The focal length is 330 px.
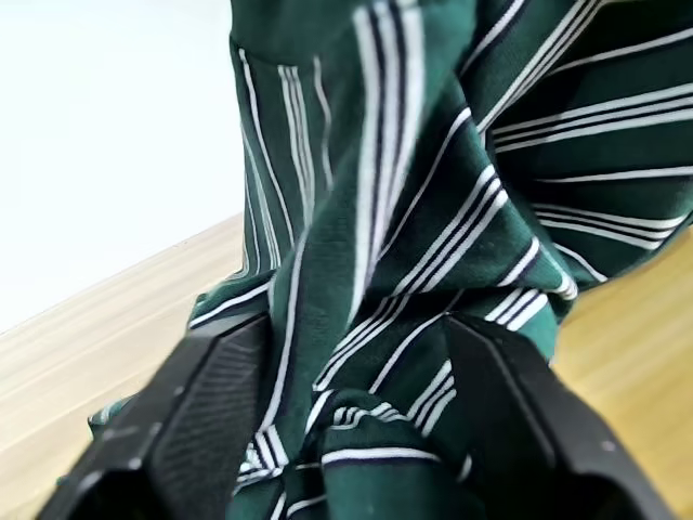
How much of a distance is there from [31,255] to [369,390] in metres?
0.654

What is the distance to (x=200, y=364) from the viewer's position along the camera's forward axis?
6.3cm

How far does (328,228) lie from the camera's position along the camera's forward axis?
72mm

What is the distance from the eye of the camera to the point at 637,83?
0.101 meters

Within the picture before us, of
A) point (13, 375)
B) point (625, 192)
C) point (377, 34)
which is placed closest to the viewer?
point (377, 34)

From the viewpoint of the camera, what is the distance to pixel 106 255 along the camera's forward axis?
1.858 ft

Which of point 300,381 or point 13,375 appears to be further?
point 13,375

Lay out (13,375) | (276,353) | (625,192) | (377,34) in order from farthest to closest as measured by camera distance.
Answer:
1. (13,375)
2. (625,192)
3. (276,353)
4. (377,34)

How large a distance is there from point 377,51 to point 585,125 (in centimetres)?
9.0

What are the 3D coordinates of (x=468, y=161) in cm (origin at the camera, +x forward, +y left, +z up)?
(9.2, -3.3, 3.3)

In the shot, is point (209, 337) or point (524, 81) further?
point (524, 81)

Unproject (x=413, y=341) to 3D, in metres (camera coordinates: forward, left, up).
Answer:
(0.118, -0.022, -0.023)

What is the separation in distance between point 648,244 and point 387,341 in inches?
4.07

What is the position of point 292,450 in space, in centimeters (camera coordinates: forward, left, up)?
(9.9, 1.8, -5.2)

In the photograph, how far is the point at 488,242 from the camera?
0.332 ft

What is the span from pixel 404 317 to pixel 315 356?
4.5cm

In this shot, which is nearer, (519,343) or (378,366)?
(519,343)

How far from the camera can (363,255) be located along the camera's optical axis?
0.247 feet

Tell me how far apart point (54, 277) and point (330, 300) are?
67.1 cm

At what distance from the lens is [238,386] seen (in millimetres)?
76

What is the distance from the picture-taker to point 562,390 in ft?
0.197

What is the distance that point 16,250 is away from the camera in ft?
1.659
